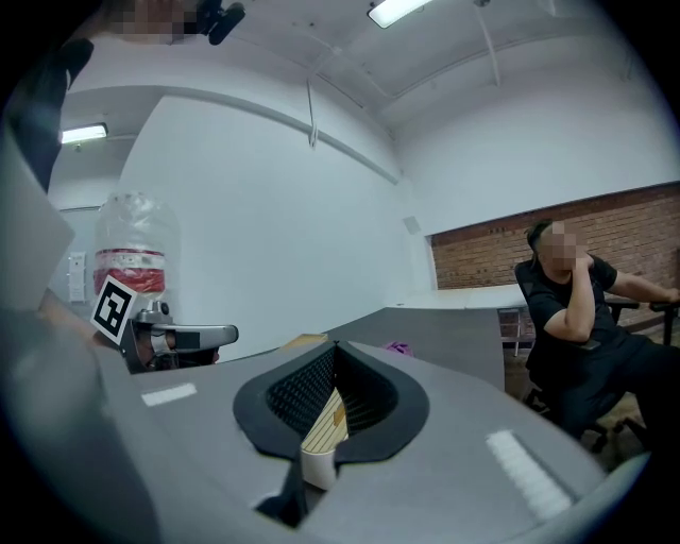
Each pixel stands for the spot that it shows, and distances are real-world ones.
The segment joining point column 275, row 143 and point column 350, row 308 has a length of 112.7 cm.
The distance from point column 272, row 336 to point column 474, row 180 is 218.4 cm.
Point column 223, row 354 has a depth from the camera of 51.3 cm.
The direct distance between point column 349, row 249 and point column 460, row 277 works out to 140.2 cm.
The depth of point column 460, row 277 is 155.3 cm.
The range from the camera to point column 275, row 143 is 79.5 cm.
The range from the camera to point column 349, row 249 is 107.2 cm.
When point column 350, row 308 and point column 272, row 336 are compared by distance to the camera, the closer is point column 272, row 336.
